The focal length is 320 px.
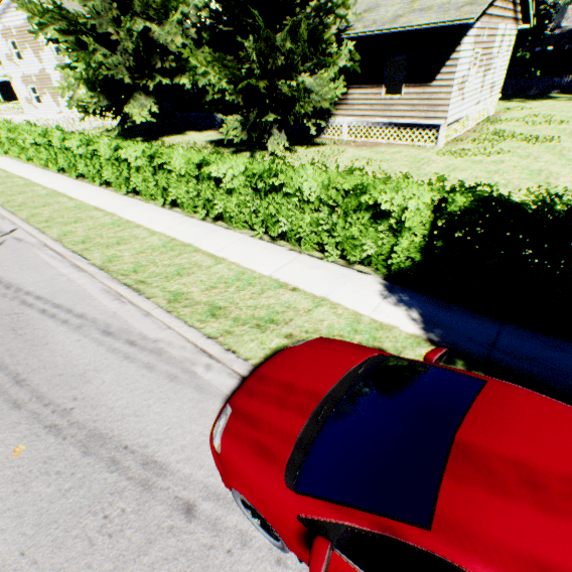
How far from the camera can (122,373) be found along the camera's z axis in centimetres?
484

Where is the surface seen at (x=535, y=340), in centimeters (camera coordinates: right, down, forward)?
(363, 80, 474)

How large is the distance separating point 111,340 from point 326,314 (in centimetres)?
370

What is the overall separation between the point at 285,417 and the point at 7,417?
4.06m

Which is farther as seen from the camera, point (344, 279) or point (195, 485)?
point (344, 279)

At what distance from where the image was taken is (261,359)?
4.75 m

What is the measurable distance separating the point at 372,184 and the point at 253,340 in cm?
355

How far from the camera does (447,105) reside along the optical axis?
14.0 m

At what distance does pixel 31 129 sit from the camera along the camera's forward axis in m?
15.3

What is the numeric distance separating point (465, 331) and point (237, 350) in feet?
11.5

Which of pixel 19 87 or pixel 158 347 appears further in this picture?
pixel 19 87

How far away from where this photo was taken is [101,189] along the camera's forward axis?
12.5m

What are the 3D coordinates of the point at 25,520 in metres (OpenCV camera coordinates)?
(-2.67, 2.40, 3.26)

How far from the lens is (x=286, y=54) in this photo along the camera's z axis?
492 inches

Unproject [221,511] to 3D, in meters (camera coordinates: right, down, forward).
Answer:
(-0.66, 2.28, 3.24)

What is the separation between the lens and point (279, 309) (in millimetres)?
5684

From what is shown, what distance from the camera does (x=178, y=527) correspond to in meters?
3.14

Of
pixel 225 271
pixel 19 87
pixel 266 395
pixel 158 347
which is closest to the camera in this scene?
pixel 266 395

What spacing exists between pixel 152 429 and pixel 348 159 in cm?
1328

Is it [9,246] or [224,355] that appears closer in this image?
[224,355]

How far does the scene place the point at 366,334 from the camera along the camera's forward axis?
5034 millimetres

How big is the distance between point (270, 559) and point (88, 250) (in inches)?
312

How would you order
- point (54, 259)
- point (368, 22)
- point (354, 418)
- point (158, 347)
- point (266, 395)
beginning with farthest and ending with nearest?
point (368, 22) → point (54, 259) → point (158, 347) → point (266, 395) → point (354, 418)
